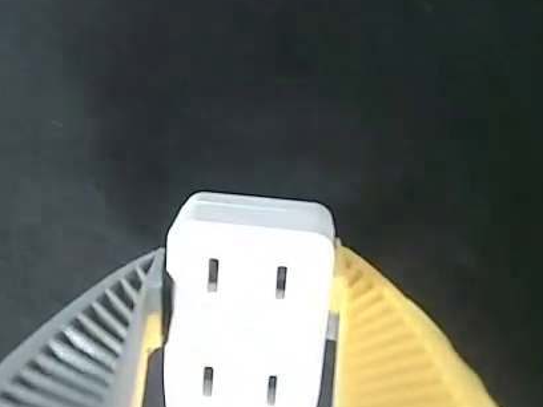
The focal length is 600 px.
the spot at x=421, y=47 camera distance (millimetres)	117
the white outlet socket seen at x=244, y=342 camera distance (millimetres)	117
the spot at x=25, y=65 z-depth (millimetres)	115
the spot at x=25, y=65 to the white outlet socket seen at x=244, y=342 straight line (millimetres)	69
the spot at x=268, y=254 to the spot at x=394, y=170 straight line (millimetres)	36
